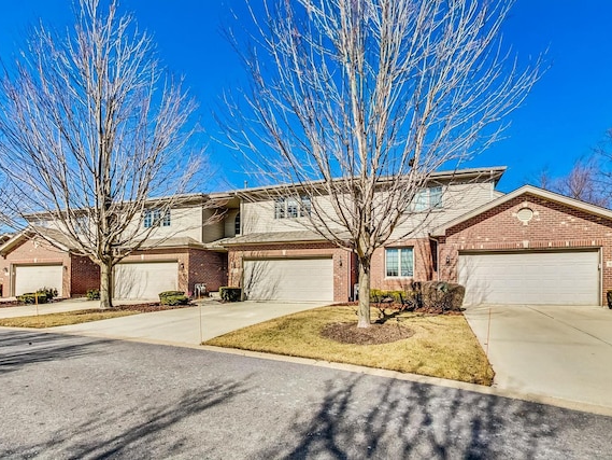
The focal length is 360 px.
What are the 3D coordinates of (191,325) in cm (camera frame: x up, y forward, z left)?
(-266, 1013, 316)

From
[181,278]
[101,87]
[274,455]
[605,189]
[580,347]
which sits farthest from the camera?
[605,189]

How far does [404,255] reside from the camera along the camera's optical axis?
1627cm

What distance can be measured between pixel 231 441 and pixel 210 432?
0.31 meters

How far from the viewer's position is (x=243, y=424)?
3793 millimetres

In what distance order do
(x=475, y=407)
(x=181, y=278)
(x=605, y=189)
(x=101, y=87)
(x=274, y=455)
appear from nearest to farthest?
(x=274, y=455)
(x=475, y=407)
(x=101, y=87)
(x=181, y=278)
(x=605, y=189)

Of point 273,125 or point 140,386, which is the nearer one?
point 140,386

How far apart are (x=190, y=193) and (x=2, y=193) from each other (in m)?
6.26

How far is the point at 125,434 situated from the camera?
361 centimetres

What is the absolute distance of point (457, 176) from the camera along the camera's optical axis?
52.7 feet

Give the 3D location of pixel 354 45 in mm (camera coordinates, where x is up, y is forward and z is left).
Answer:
(3613, 7100, -955)

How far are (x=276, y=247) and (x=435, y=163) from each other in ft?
35.4

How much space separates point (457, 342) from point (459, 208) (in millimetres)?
10233

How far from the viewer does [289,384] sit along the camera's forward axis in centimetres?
511

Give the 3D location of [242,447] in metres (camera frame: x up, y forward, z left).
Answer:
(-1.98, 3.32, 0.58)

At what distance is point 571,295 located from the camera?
42.4 feet

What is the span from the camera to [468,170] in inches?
618

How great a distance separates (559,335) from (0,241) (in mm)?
29004

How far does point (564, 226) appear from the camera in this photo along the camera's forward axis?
13050mm

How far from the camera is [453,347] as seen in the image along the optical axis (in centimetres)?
684

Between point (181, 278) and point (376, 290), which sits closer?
point (376, 290)

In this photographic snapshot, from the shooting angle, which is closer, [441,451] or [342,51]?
[441,451]

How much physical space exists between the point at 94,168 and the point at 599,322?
55.0ft
